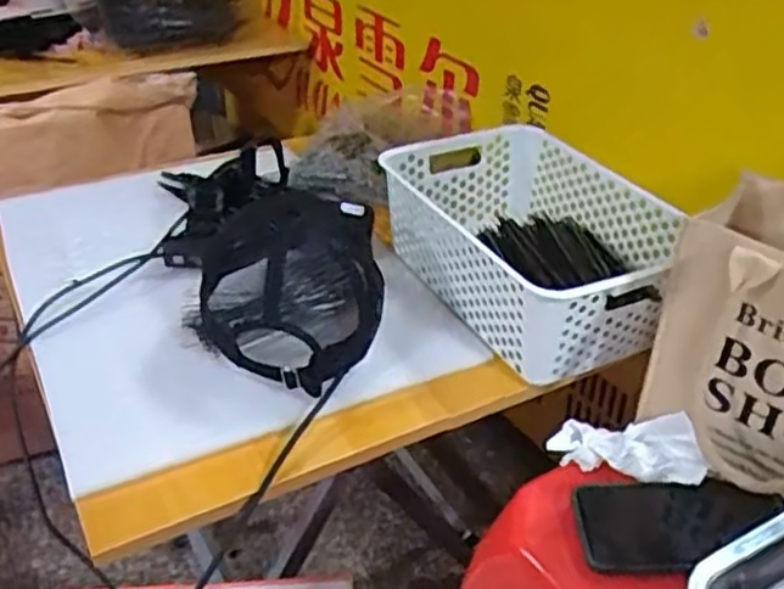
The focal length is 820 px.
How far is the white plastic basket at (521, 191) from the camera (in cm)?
82.7
